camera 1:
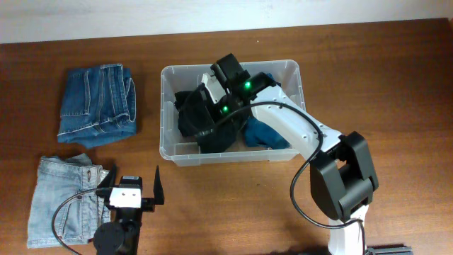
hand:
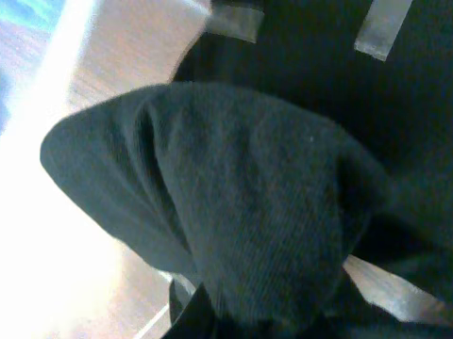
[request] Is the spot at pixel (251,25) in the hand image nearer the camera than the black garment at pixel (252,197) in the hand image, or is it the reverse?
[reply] the black garment at pixel (252,197) in the hand image
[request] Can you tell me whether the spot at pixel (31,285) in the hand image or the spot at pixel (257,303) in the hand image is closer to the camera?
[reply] the spot at pixel (257,303) in the hand image
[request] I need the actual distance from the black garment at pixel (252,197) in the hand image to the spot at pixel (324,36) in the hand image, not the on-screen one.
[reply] ~7.5 centimeters
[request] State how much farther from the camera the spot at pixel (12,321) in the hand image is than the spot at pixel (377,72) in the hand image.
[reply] ~21.2 centimeters
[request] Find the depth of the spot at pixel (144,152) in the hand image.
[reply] ~10.2 centimeters
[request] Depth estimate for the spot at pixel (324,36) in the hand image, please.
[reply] ~11.5 centimeters
